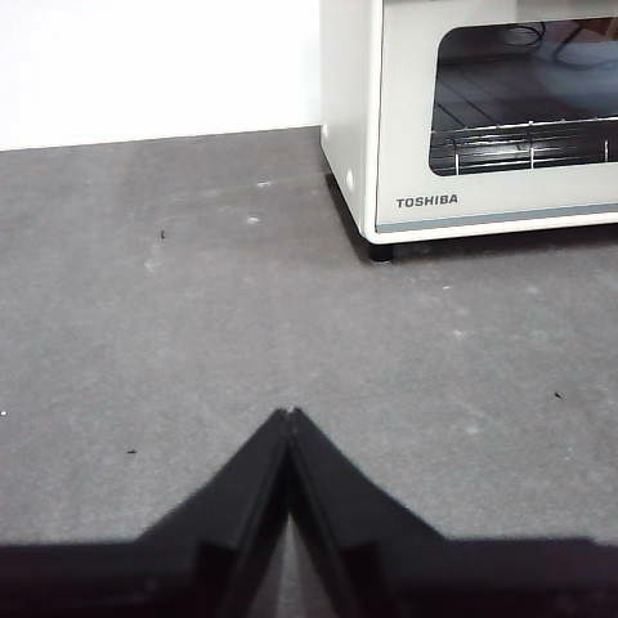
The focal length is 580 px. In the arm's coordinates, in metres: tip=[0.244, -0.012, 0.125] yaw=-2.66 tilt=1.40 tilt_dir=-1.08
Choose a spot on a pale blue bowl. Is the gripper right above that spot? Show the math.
Pale blue bowl: at (608, 77)
Going straight down, the gripper lands: below the image
Gap right in the image ≈ 0.195 m
Gap up in the image ≈ 0.291 m
Image right, in the arm's axes = (cos(yaw), sin(yaw)) = (cos(-2.66), sin(-2.66)) = (-0.886, -0.463)
Image up, in the arm's axes = (-sin(yaw), cos(yaw)) = (0.463, -0.886)
Move = gap right * image right + gap up * image up = 0.195 * (-0.886, -0.463) + 0.291 * (0.463, -0.886) = (-0.038, -0.348) m
New position = tip + move = (0.244, -0.012) + (-0.038, -0.348) = (0.206, -0.360) m
Length of the move = sqrt((-0.038)^2 + (-0.348)^2) = 0.350 m
Lined up (within 0.02 m)? 0.350 >= 0.02, so no
